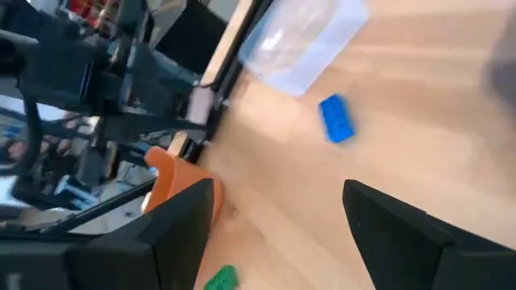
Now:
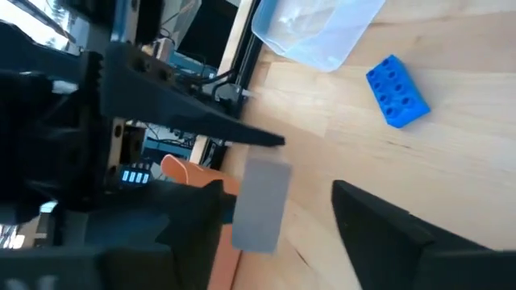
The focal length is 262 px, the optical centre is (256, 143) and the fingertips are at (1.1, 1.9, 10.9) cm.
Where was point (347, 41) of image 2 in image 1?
[308, 77]
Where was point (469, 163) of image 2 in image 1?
[373, 169]
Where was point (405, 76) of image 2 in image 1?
[342, 109]
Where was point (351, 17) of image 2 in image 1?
[313, 60]
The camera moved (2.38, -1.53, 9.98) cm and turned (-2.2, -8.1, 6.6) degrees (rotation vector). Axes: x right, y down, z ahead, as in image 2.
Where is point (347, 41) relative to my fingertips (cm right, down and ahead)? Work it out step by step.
In image 1: (308, 77)
Lens distortion: small, but the parallax is too slight for a reliable depth
Depth by eye ≈ 30.3 cm
Right of the camera ≈ 10.6 cm
Down from the camera ≈ -12.0 cm
From the fingertips = (right, down, depth) − fingertips = (10.6, -12.0, 30.3) − (1.1, 1.9, 10.9) = (9.5, -13.9, 19.4) cm
Between the fingers? no
